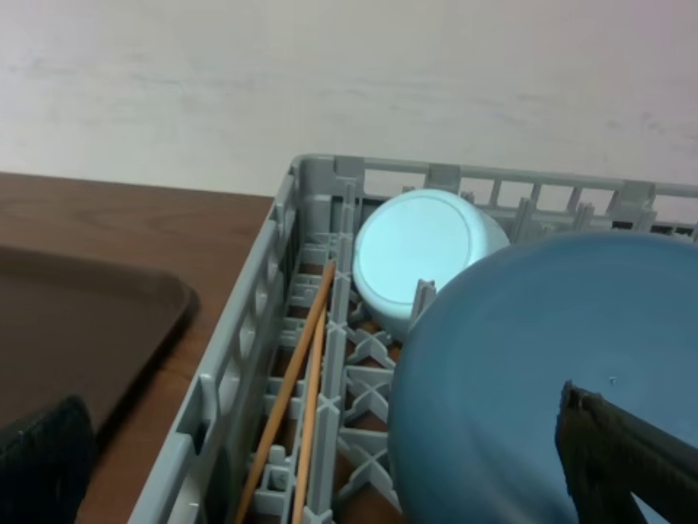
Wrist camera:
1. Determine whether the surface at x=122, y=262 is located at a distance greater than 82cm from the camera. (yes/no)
No.
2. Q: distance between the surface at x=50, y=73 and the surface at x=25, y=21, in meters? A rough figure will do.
~0.06m.
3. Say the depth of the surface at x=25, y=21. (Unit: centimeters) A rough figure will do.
~53cm.
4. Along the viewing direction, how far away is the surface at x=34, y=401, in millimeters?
~295mm.
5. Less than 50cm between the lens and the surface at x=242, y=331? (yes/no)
Yes.
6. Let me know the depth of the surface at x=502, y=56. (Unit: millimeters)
~532mm.
